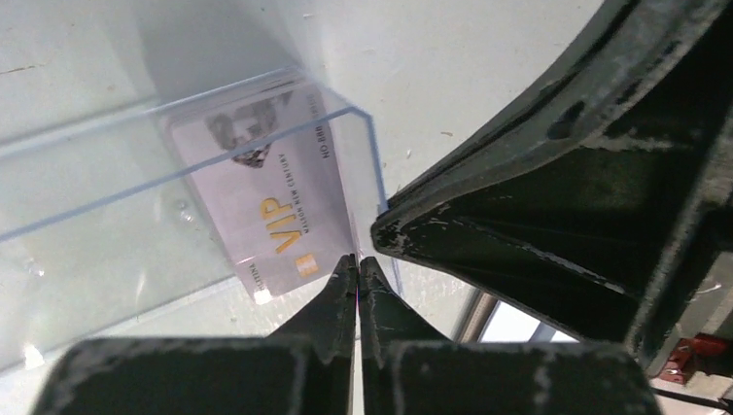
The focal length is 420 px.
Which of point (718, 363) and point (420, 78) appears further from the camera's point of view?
point (420, 78)

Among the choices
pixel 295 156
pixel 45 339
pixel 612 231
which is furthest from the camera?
pixel 45 339

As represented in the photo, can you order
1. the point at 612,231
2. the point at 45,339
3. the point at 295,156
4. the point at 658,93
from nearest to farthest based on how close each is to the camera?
the point at 658,93
the point at 612,231
the point at 295,156
the point at 45,339

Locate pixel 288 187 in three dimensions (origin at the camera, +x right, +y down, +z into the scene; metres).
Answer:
(-0.031, -0.008, 0.164)

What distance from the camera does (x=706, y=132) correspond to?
0.238 feet

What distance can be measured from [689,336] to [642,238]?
0.075ft

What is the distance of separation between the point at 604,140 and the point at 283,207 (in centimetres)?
11.6

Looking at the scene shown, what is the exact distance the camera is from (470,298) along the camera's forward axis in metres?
0.29

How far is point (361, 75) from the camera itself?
0.18 meters

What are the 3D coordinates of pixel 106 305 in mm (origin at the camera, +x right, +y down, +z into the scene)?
(-116, 44, 184)

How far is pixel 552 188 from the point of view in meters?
0.10

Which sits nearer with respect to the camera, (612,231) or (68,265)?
(612,231)

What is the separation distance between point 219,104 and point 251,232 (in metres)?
0.05

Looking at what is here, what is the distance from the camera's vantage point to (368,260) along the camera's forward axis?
0.14 m

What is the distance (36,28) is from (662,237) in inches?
7.25

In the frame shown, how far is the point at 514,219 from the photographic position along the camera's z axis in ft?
0.37

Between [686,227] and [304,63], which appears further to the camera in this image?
[304,63]

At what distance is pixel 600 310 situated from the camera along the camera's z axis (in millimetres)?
115

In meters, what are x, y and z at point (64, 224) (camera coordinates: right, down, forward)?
(-0.117, 0.006, 0.160)

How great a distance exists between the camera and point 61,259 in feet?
0.55

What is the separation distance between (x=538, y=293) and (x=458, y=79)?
0.12 m

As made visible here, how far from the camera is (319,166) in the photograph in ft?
0.55
